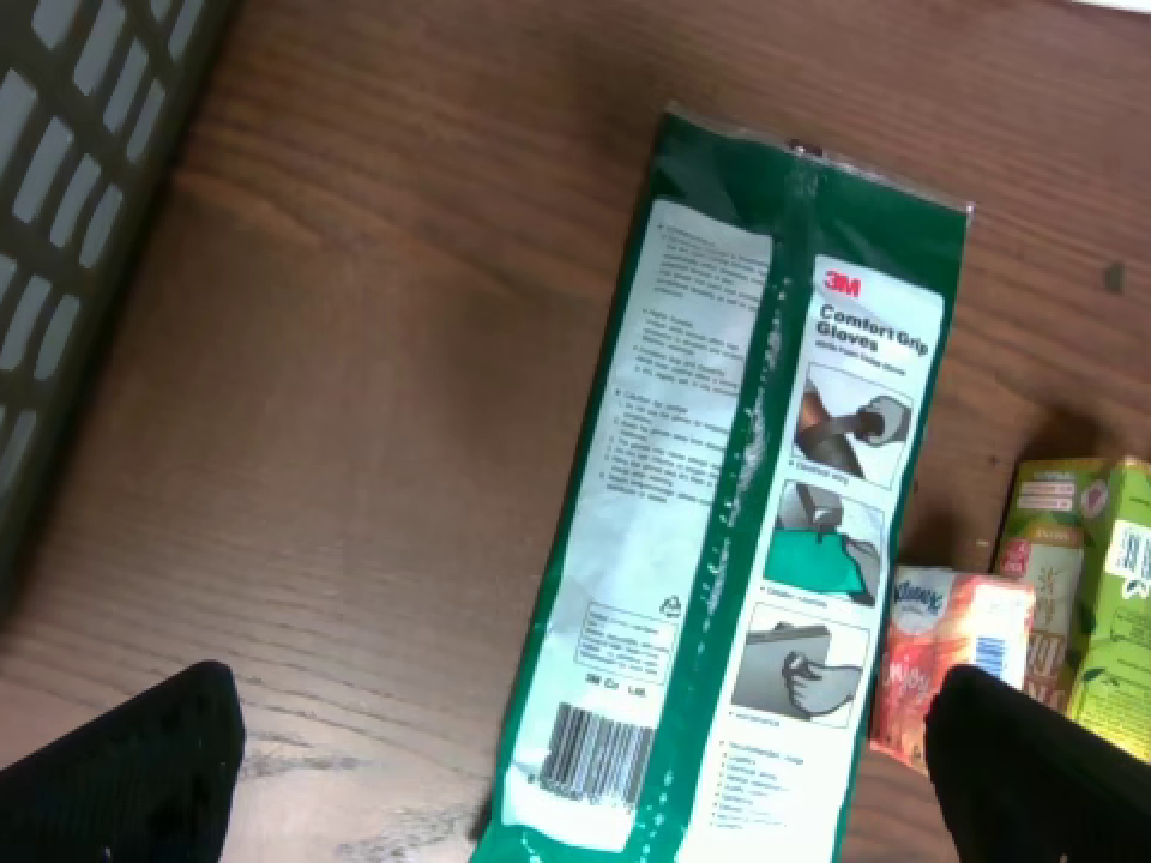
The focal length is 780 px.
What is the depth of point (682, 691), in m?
0.284
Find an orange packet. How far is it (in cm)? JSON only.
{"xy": [960, 619], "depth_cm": 27.1}
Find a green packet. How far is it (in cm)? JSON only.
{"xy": [687, 708], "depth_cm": 28.4}
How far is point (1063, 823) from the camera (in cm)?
7.0
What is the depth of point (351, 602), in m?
0.286
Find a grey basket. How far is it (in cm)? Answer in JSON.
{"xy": [1, 106], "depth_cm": 16.7}
